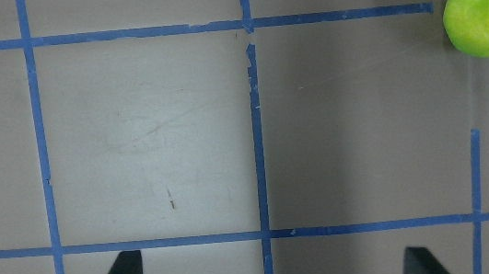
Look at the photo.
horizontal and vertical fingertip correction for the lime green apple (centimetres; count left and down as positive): (-21, -12)
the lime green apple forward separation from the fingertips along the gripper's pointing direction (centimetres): 24
